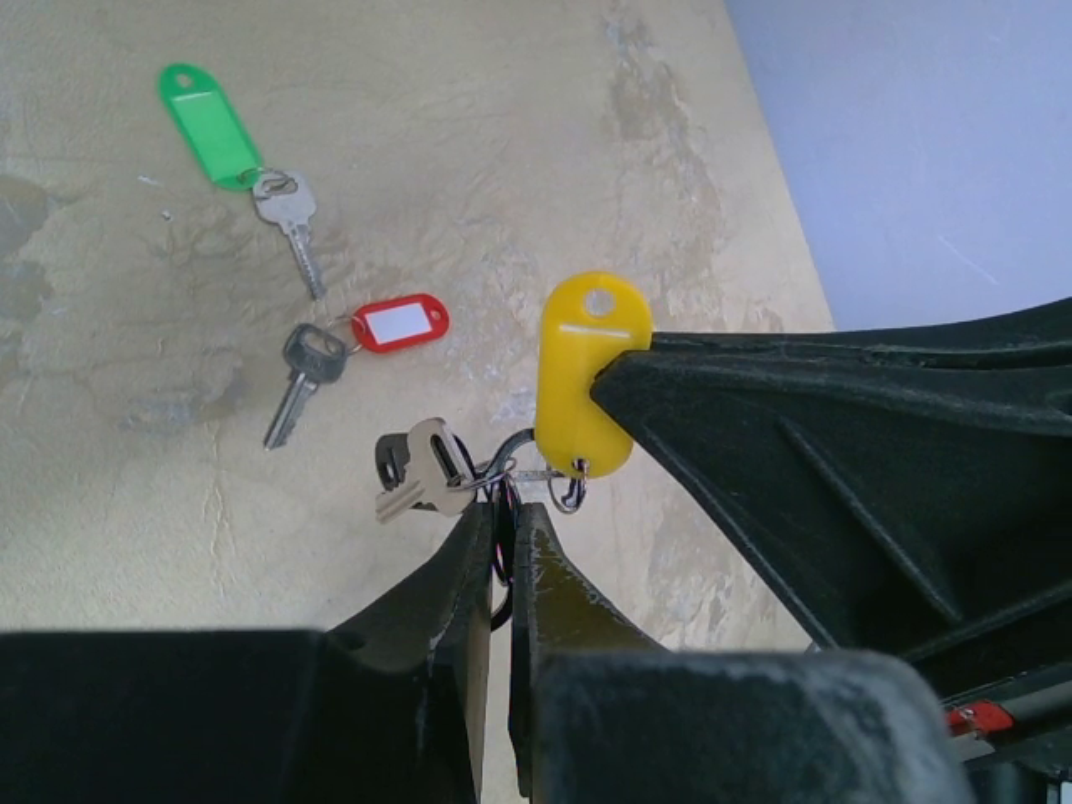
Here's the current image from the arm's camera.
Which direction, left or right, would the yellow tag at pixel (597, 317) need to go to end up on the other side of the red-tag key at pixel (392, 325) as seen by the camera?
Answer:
left
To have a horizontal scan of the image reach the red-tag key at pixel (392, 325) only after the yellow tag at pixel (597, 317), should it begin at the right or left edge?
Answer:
right
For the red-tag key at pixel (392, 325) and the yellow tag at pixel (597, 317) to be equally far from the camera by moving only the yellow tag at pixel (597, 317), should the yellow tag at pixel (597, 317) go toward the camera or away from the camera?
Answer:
away from the camera
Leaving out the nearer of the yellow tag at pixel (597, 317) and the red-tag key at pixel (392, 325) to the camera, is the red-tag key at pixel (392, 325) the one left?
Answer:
yes
